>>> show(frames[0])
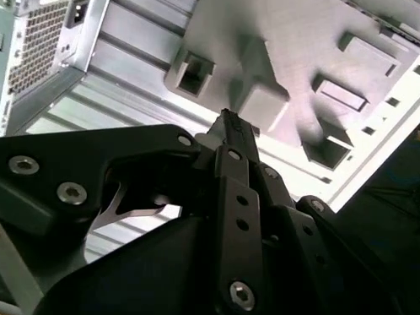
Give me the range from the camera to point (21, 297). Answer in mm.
About 72 millimeters.
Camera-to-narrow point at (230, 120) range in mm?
It's roughly 160 millimeters from the lens.
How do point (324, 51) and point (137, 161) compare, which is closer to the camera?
I'd say point (137, 161).
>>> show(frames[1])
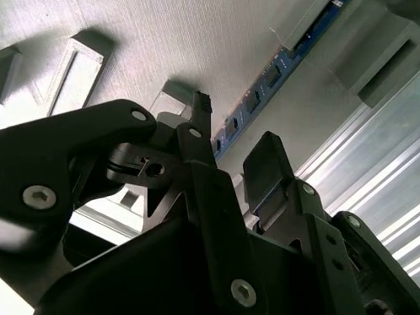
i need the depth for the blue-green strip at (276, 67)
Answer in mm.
It's roughly 148 millimeters from the lens.
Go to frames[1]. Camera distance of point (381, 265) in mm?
107 millimeters from the camera.
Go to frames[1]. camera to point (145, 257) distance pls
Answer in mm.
71 millimeters or so.
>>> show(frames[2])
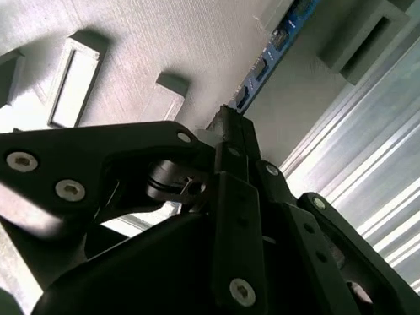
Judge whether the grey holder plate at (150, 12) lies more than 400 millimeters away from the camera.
No
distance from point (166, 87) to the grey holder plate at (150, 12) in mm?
About 37 millimeters apart.
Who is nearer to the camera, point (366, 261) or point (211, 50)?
The nearer one is point (366, 261).
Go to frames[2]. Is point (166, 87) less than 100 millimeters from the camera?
No
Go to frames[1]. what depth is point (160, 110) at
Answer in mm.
Roughly 167 millimeters.
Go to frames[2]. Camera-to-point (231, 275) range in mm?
Roughly 70 millimeters.
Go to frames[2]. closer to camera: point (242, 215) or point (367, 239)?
It looks like point (242, 215) is nearer.
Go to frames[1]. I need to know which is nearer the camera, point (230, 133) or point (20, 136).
The closer one is point (20, 136).
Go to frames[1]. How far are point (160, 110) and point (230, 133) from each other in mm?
Just about 37 millimeters.
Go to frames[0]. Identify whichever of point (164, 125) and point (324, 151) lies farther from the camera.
Point (324, 151), by depth.
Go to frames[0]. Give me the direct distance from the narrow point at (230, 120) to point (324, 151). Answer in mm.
Somewhere around 253 millimeters.
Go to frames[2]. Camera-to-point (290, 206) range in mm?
Point (290, 206) sits about 105 millimeters away.
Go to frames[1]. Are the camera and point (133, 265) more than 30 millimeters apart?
Yes
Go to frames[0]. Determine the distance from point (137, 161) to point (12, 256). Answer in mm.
That's roughly 42 millimeters.
